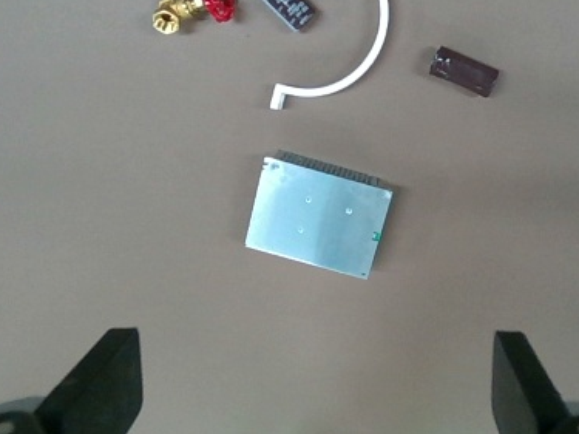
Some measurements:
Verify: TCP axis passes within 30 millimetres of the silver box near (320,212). no
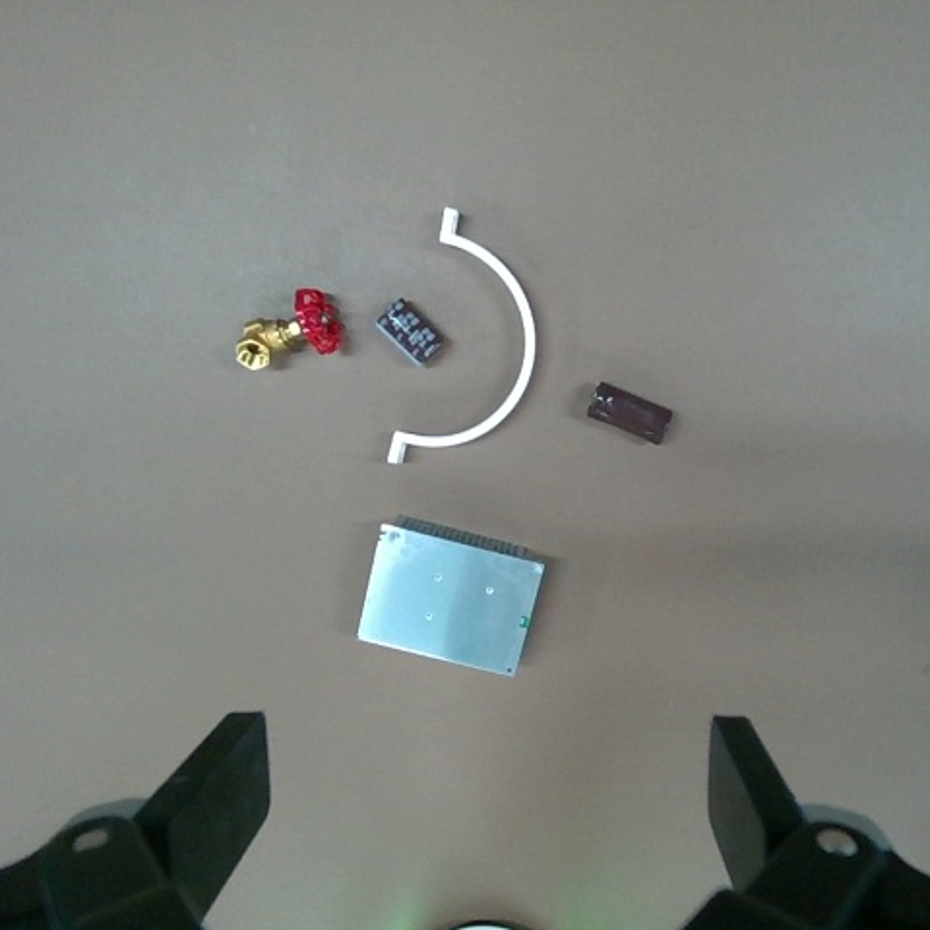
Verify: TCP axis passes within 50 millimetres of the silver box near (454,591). no
